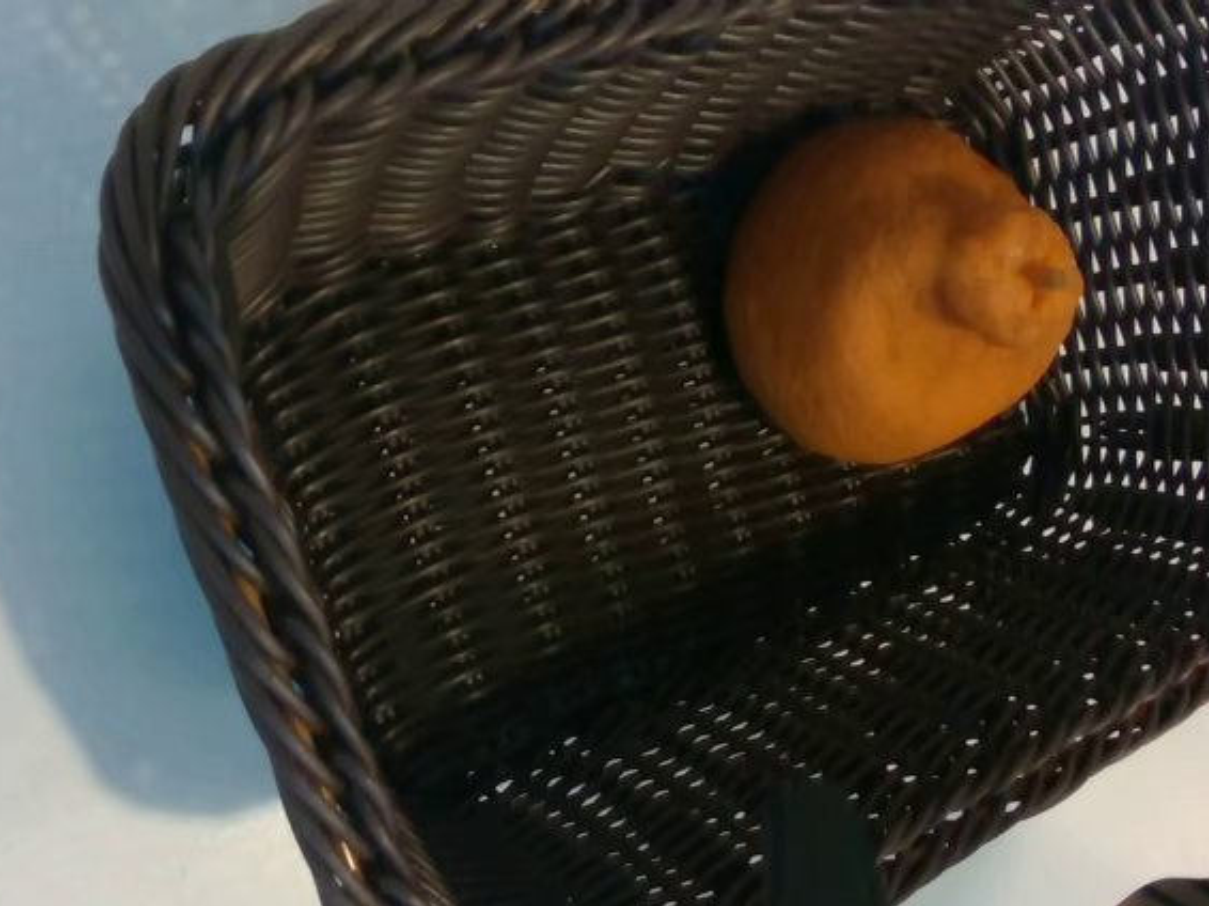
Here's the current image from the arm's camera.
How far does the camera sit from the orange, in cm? Estimated at 25.8cm.
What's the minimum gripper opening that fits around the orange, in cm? It measures about 8.0cm.
